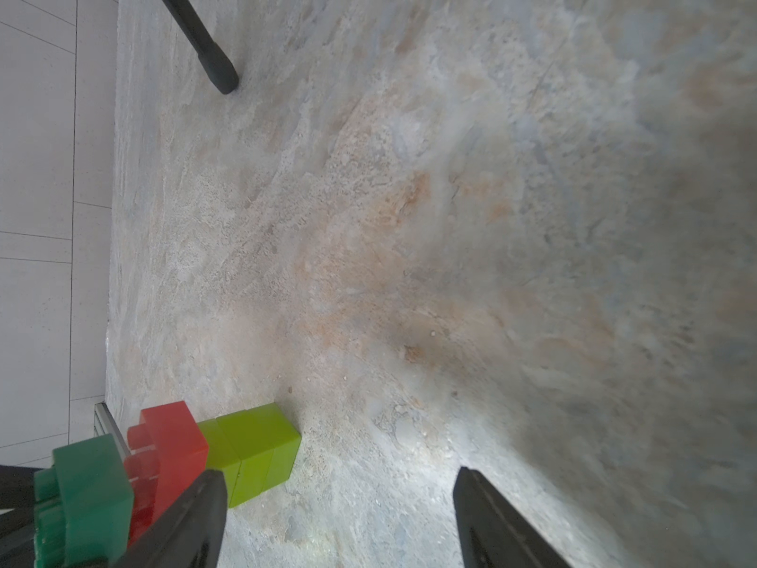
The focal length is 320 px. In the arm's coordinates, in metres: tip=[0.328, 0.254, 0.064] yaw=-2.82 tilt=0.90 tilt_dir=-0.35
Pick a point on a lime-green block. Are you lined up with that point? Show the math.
Lime-green block: at (224, 460)
Spot straight below the gripper: (425, 437)
Offset right in the image ≈ -0.086 m
Offset up in the image ≈ -0.021 m
Image right, in the arm's axes = (cos(yaw), sin(yaw)) = (cos(-2.82), sin(-2.82)) = (-0.949, -0.316)
Image up, in the arm's axes = (-sin(yaw), cos(yaw)) = (0.316, -0.949)
Move = offset right × image right + offset up × image up = -0.086 × (-0.949, -0.316) + (-0.021) × (0.316, -0.949) = (0.075, 0.047) m
Target = tip + move = (0.328, 0.254) + (0.075, 0.047) = (0.403, 0.301) m
Length of the move = √(0.075² + 0.047²) = 0.089 m
Lined up (within 0.02 m)? 0.089 ≥ 0.02, so no
